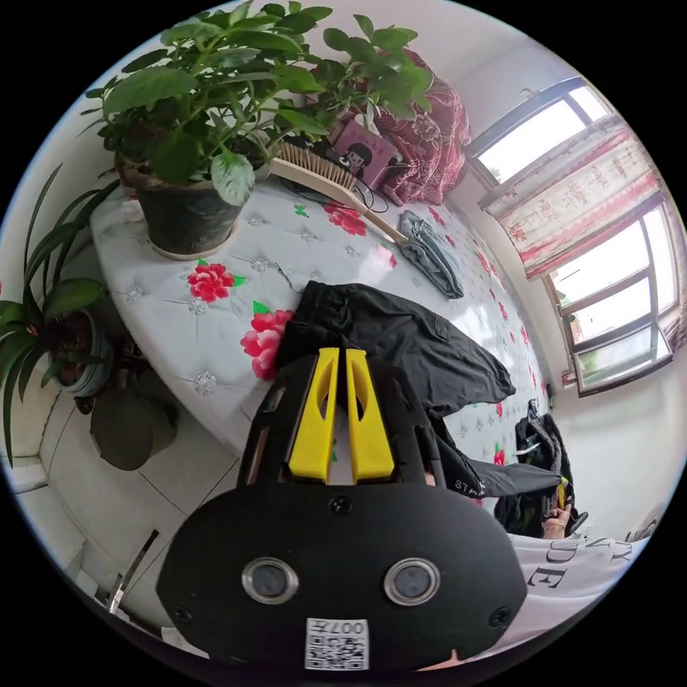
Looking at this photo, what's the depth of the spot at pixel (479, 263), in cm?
approximately 104.8 centimeters

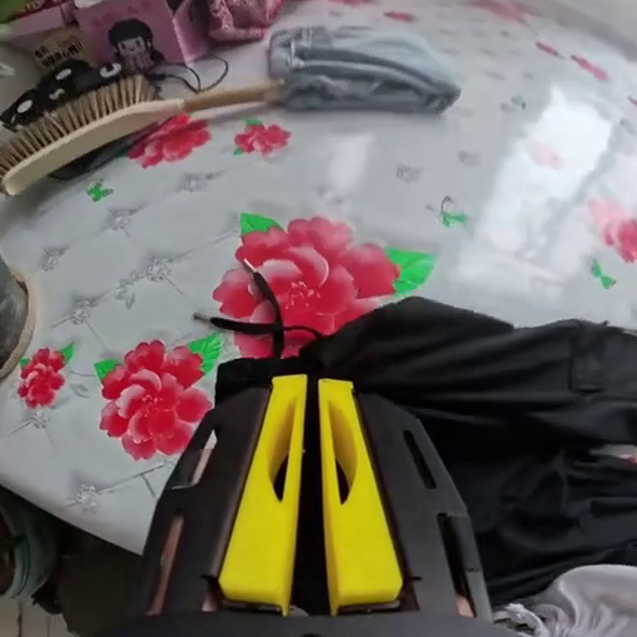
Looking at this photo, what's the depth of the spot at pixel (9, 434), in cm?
approximately 30.2 centimeters

